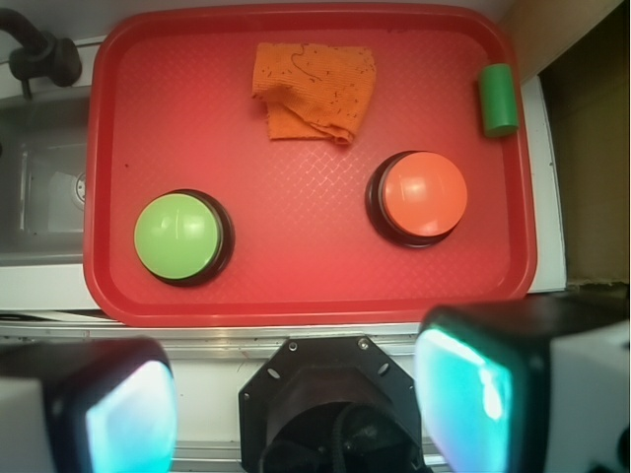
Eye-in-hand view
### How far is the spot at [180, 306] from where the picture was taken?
28.6 cm

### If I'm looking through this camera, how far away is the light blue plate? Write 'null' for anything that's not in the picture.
null

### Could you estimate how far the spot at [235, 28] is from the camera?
30.1 cm

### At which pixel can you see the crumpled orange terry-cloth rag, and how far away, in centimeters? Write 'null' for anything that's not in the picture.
[315, 92], 27.6 cm

